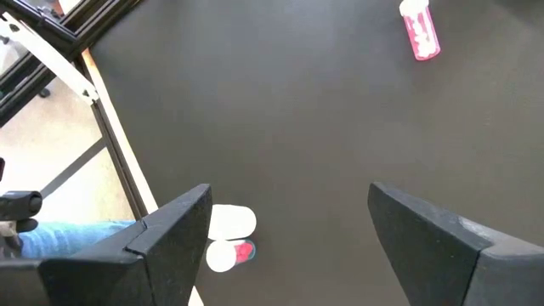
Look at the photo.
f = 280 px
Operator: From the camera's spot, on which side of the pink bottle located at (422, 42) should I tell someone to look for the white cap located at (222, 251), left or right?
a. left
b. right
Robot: a
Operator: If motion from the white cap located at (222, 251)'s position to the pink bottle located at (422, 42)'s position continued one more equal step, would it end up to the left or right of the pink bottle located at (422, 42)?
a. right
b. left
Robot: a
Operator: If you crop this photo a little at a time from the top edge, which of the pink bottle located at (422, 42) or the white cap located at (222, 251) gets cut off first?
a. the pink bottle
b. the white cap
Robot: a
